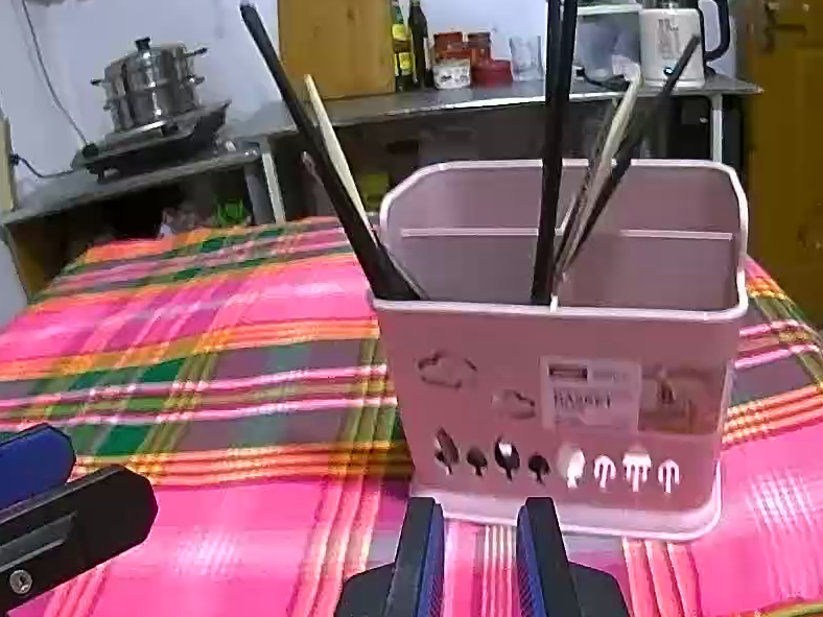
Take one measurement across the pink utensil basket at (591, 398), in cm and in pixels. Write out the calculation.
Real size ~ 13.5 cm
Edge pixels: (381, 328), (734, 353)
Apparent size = sqrt((734 - 381)**2 + (353 - 328)**2) = 354 px
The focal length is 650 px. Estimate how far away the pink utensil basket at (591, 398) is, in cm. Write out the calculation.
Distance from the camera = focal length * real size / apparent size = 650 * 13.5 / 354 = 24.8 cm
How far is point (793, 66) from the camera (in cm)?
130.2
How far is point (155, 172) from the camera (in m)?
1.234
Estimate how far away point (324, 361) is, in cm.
42.3
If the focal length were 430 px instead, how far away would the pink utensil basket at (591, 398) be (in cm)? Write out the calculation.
Distance from the camera = focal length * real size / apparent size = 430 * 13.5 / 354 = 16.4 cm
